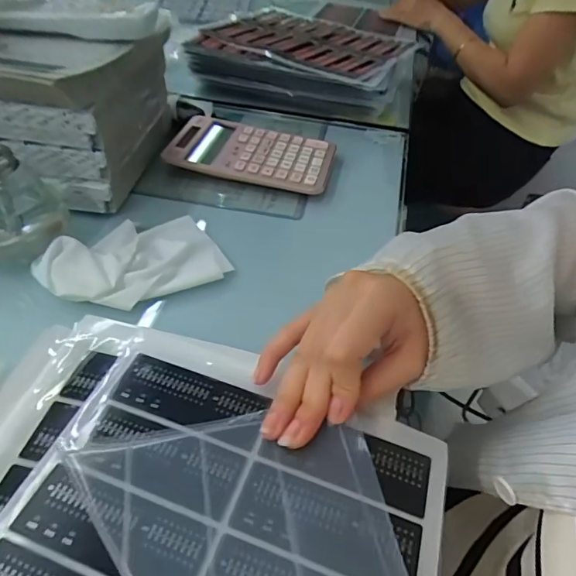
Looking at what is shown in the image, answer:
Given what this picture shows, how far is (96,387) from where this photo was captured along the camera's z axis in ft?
0.899

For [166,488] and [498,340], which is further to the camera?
[498,340]

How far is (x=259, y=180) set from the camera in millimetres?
470

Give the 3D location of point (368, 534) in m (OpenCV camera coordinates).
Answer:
(0.040, 0.124, 0.226)

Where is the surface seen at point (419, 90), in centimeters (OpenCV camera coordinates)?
(32.2, -48.5, 110.3)

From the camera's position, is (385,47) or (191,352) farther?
(385,47)

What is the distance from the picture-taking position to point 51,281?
34.2 centimetres

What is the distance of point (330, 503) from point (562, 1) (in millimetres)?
989

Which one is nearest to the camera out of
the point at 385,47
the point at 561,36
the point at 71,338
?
the point at 71,338

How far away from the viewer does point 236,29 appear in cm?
66.7

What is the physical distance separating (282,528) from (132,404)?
0.111 metres

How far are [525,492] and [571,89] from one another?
34.45 inches

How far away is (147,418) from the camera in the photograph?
0.857 ft

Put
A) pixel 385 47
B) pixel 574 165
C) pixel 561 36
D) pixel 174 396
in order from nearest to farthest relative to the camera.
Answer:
pixel 174 396, pixel 385 47, pixel 561 36, pixel 574 165

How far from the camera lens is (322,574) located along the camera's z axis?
212 mm

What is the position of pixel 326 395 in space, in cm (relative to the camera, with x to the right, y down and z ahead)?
(2.1, 5.9, 24.9)

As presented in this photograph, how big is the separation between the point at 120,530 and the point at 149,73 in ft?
1.405

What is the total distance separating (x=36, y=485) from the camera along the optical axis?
0.761 ft

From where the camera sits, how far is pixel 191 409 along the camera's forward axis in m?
0.267

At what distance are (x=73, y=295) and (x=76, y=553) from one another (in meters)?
0.187

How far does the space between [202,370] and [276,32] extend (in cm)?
58.5

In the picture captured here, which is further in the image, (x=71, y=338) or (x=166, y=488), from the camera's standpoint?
(x=71, y=338)

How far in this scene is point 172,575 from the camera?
0.682 feet
